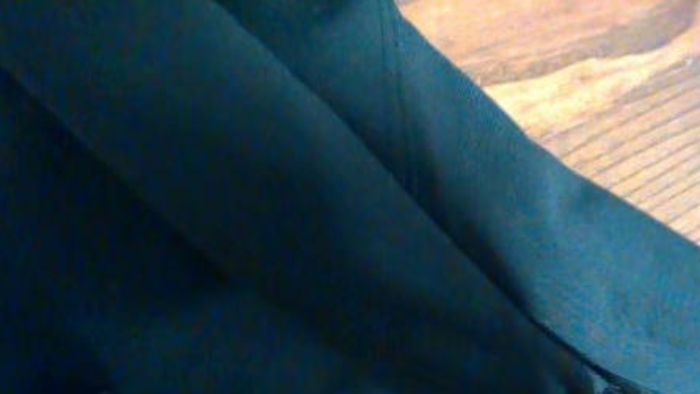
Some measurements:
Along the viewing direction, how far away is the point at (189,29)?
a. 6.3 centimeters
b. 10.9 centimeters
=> b. 10.9 centimeters
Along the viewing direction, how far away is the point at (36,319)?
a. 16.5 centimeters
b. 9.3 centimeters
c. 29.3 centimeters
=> b. 9.3 centimeters
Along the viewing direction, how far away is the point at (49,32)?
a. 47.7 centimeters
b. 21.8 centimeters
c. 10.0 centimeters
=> c. 10.0 centimeters
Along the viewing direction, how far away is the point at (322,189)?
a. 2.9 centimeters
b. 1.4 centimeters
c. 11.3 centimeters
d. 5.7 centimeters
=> c. 11.3 centimeters
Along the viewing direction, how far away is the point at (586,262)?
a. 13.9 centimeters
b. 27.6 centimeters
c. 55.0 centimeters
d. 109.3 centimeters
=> a. 13.9 centimeters
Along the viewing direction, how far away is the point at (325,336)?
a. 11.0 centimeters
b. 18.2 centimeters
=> a. 11.0 centimeters
